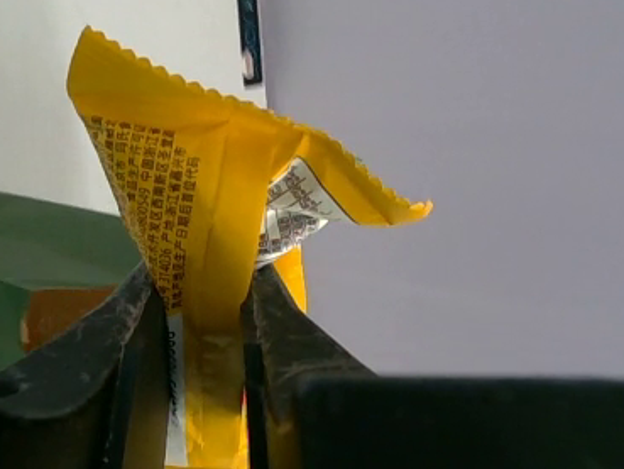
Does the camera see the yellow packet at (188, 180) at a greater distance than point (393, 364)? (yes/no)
No
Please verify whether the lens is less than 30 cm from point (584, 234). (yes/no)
No
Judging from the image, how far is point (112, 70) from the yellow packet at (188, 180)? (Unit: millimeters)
24 mm
